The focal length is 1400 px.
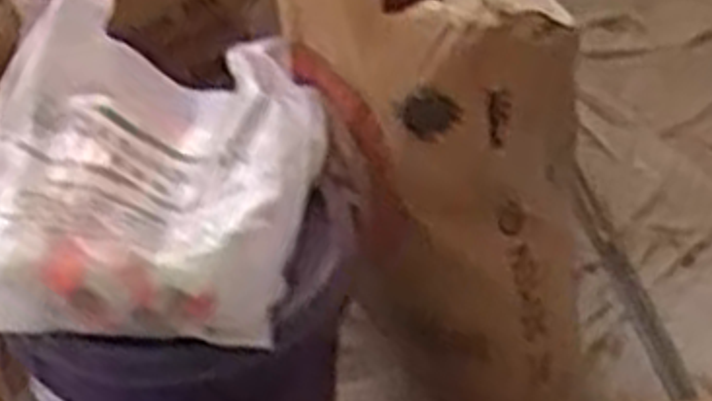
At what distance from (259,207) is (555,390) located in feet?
1.512

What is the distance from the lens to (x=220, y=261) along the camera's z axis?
1.089m

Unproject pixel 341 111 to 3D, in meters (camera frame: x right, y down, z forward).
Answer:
(-0.013, -0.080, 1.276)

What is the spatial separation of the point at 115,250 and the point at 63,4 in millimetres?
269

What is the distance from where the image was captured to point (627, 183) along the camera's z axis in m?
1.746

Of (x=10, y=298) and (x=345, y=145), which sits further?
(x=345, y=145)

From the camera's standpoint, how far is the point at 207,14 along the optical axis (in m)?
1.606

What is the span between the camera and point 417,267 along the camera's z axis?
1363 millimetres

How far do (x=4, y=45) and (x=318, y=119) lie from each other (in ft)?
1.141

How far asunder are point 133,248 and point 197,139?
139mm

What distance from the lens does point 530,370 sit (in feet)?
4.697

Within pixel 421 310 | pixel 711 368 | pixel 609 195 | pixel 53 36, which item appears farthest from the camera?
pixel 609 195

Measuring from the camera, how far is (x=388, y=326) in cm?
148.0

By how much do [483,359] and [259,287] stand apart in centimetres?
40.8

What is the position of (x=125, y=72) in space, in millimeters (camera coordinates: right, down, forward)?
(-200, -111, 1229)

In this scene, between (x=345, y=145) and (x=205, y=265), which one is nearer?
(x=205, y=265)

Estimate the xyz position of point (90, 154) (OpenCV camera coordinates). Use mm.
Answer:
(-214, -37, 1147)

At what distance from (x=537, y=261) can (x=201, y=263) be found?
40.8 centimetres

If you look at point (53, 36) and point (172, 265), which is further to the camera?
point (53, 36)

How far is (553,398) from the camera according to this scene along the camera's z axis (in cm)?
142.8

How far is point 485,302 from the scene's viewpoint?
136.1cm

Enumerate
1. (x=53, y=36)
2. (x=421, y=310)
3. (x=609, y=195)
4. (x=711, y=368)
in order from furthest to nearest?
(x=609, y=195)
(x=711, y=368)
(x=421, y=310)
(x=53, y=36)

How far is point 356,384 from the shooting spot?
1490mm
